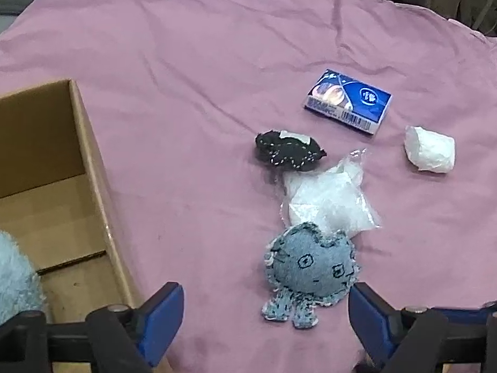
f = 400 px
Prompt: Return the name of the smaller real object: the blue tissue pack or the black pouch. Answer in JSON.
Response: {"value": "black pouch"}

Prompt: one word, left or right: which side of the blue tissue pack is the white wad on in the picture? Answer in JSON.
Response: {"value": "right"}

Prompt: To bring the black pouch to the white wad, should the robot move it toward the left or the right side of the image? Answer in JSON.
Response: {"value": "right"}

